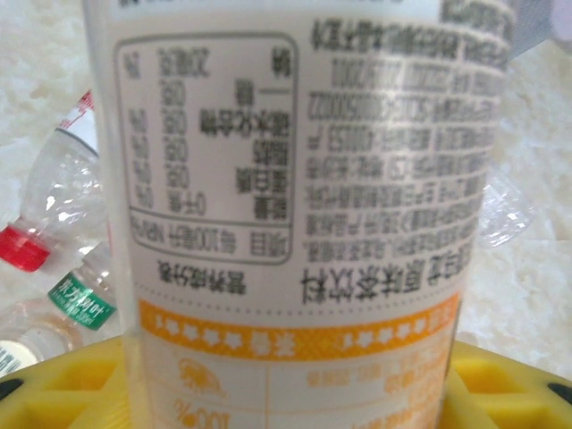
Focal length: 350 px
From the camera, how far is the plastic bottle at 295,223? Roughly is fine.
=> 4 centimetres
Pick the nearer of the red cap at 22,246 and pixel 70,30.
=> the red cap at 22,246
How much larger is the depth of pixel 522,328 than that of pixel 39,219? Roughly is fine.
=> 13 centimetres
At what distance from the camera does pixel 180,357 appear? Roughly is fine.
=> 5 centimetres
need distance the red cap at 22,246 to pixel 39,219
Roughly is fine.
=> 2 centimetres
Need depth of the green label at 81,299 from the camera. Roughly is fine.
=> 22 centimetres
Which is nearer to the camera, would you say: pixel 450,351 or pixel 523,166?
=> pixel 450,351
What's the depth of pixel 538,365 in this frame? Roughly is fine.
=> 37 centimetres
